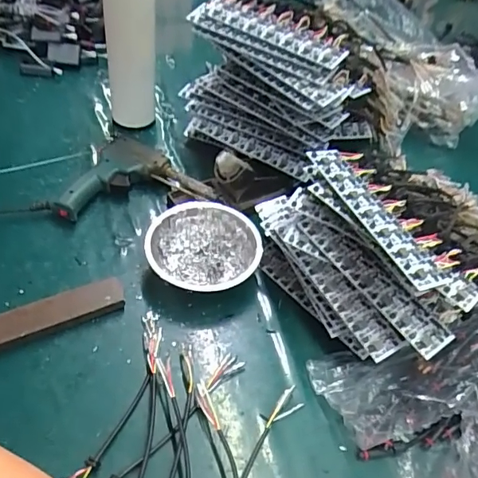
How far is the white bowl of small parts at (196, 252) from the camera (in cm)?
56.4
